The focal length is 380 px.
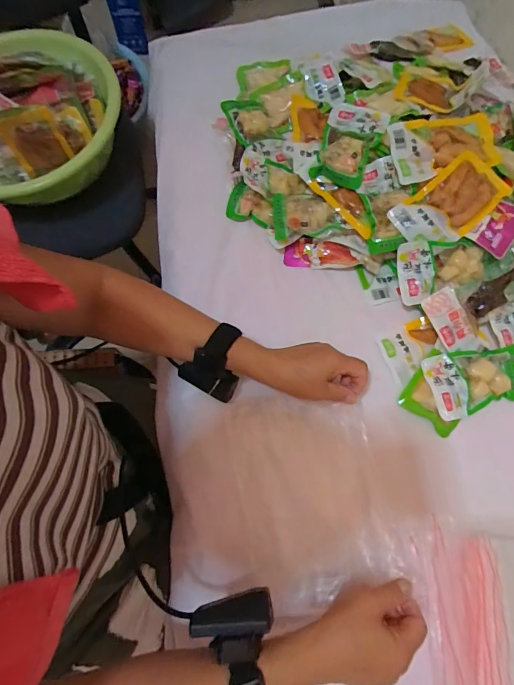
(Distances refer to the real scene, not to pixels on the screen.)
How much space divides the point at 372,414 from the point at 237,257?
0.285 meters

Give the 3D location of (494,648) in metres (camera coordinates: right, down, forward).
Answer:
(0.234, 0.301, 0.375)

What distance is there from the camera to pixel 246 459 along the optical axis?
1.501 feet

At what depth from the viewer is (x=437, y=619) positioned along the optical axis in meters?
0.404

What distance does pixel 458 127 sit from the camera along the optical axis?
20.03 inches

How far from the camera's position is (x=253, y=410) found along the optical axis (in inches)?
18.57

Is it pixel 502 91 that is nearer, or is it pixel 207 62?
pixel 502 91

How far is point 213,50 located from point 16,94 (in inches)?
13.62

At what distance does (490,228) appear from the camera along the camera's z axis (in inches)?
18.85

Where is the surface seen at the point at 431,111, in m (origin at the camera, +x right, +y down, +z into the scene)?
(0.254, -0.335, 0.553)

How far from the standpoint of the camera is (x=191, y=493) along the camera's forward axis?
1.478 feet

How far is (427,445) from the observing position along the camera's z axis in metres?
0.472

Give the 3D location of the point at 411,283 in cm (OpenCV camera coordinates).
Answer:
(20.1, -7.6, 49.6)

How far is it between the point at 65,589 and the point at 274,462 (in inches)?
9.47

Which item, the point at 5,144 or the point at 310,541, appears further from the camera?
the point at 5,144

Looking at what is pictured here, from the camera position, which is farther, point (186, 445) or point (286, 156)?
point (286, 156)

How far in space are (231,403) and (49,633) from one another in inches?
10.61

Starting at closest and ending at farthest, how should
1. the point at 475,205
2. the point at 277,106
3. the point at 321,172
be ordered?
the point at 475,205, the point at 321,172, the point at 277,106

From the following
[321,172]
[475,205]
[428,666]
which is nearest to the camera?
[428,666]

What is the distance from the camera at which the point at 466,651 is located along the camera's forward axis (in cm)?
38.7

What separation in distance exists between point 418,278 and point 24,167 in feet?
2.018

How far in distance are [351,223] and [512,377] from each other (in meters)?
0.285

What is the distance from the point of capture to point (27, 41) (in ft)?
2.180
